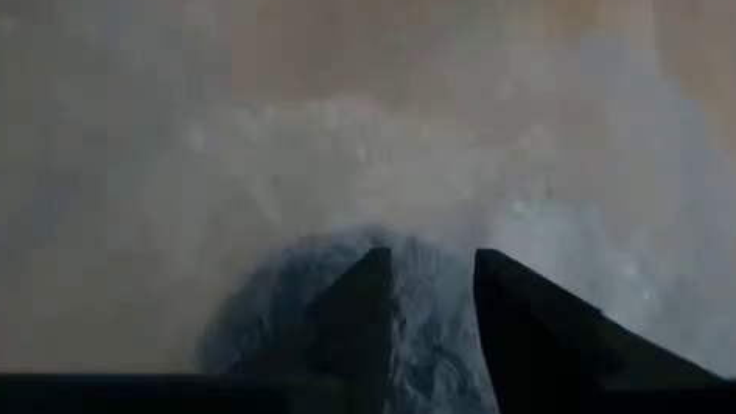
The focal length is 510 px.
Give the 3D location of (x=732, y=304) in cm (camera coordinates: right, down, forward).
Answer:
(20.3, 5.4, 27.5)

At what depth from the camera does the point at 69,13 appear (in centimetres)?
25.6

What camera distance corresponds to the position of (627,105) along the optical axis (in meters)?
0.314

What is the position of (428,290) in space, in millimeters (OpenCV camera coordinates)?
(29, 40, 243)

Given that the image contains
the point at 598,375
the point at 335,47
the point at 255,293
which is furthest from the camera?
the point at 335,47

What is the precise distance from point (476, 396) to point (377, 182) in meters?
0.111

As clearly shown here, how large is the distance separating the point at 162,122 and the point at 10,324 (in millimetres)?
105

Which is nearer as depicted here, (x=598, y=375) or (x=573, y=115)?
(x=598, y=375)

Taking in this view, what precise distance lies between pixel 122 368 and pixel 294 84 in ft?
0.508

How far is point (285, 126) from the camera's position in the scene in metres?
0.257

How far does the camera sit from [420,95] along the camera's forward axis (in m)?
0.282

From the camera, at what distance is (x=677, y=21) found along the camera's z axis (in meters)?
0.356

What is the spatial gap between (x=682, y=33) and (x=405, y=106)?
231mm

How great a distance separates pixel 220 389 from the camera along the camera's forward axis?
0.035 meters

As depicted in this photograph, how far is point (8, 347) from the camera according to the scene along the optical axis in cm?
19.8

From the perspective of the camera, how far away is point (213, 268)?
0.225 meters

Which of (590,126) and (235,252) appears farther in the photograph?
(590,126)

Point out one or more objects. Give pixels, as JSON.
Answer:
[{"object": "wrap", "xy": [397, 352]}]
